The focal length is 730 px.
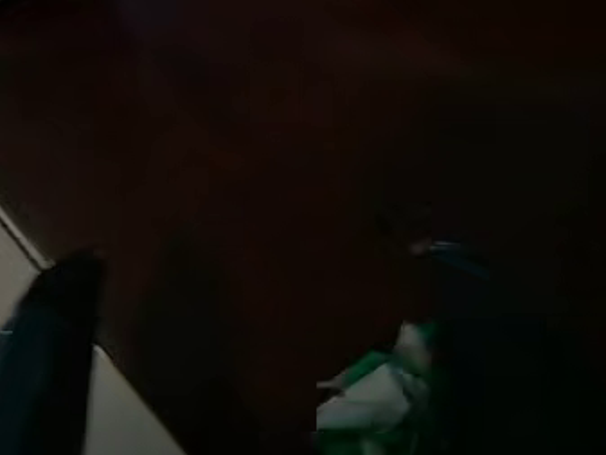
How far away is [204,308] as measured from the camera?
14.6 centimetres

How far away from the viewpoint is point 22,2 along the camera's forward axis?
0.608ft

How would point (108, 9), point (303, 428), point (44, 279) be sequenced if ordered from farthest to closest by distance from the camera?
point (108, 9) → point (303, 428) → point (44, 279)

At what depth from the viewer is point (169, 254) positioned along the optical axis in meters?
0.15

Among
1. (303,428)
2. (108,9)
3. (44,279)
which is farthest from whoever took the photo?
(108,9)

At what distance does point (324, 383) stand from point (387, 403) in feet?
0.08

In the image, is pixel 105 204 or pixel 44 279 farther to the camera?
pixel 105 204

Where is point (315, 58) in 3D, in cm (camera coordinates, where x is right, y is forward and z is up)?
(0.3, 17.4, 4.1)

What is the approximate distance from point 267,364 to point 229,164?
4.6cm

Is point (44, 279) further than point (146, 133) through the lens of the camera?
No

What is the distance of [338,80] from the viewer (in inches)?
6.72

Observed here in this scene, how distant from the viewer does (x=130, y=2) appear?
0.18m

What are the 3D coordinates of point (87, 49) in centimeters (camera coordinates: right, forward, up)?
(-5.5, 17.7, 4.5)

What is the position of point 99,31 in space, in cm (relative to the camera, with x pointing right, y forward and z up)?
(-5.3, 18.0, 5.1)

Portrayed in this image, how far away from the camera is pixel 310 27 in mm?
178

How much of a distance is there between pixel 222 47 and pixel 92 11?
0.04 meters

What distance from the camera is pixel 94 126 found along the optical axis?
16.7 centimetres

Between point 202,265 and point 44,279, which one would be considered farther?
point 202,265

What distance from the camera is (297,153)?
0.16 m

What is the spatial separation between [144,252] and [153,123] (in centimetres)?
3.3

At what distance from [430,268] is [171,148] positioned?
7.7 centimetres

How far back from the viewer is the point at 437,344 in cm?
10.5

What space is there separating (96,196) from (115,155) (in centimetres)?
1.1
